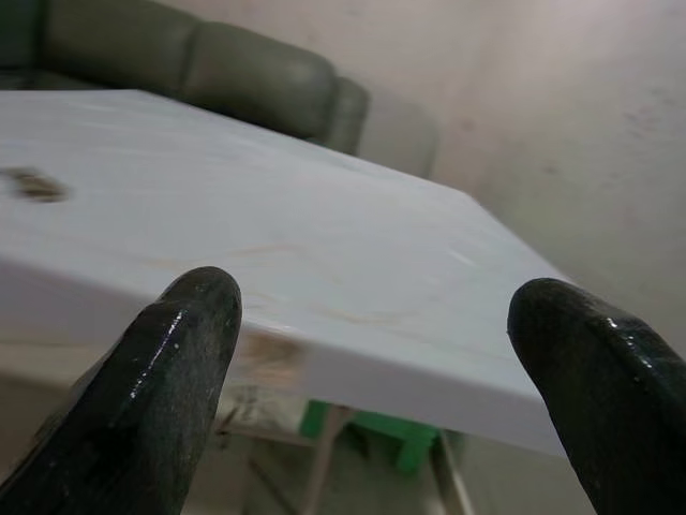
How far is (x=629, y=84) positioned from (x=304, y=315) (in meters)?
0.894

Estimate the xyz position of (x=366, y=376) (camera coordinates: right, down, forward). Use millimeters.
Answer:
(11, 71, 260)

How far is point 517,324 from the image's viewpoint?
10.1 centimetres

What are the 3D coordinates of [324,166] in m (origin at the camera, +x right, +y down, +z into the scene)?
(-0.037, -0.149, 0.727)

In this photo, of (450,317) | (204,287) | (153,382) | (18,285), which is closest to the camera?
(153,382)

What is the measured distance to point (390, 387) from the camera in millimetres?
264

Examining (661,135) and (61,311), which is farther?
(661,135)

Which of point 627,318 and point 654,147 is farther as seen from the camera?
point 654,147

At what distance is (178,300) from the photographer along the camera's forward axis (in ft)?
0.261

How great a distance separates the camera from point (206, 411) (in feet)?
0.274

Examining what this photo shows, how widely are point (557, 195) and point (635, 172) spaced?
15.9cm

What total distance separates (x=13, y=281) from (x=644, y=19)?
42.66 inches

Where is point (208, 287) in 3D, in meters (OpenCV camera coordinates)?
(-0.028, 0.006, 0.089)

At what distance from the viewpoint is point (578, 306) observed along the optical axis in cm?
8.2

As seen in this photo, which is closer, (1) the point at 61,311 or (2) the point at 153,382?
(2) the point at 153,382

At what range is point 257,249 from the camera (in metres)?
0.338

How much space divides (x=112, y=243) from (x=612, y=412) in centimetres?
27.9

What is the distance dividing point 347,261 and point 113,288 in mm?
196

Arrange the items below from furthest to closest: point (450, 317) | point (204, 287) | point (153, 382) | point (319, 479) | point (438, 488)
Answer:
point (438, 488), point (319, 479), point (450, 317), point (204, 287), point (153, 382)

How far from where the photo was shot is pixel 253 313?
253mm

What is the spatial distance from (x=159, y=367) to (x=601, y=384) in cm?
6.9

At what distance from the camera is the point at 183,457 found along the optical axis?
0.239 ft

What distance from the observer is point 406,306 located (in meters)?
0.337
